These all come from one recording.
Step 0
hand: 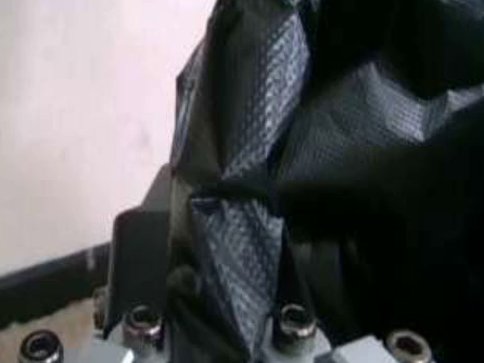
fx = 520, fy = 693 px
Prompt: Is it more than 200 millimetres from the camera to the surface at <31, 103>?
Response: Yes

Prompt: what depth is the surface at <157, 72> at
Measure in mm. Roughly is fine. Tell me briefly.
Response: The depth is 465 millimetres.

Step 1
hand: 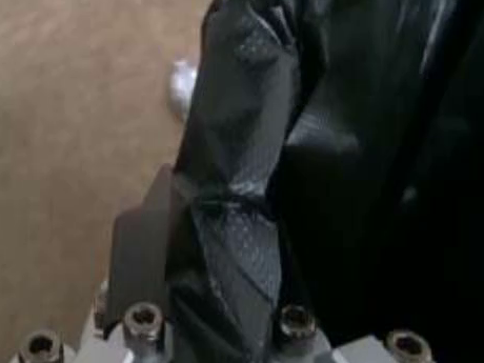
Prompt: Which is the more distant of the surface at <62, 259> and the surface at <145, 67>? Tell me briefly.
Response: Looks like the surface at <145, 67>.

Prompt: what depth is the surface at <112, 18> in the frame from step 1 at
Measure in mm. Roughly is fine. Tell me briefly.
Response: Depth: 432 millimetres.

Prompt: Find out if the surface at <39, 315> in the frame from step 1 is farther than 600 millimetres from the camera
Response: No

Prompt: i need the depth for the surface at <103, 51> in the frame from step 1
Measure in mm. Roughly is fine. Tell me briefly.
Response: The depth is 420 millimetres.

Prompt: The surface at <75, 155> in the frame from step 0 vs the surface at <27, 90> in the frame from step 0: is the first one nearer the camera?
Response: No

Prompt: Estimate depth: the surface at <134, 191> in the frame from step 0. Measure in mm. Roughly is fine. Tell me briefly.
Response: Looks like 518 millimetres.

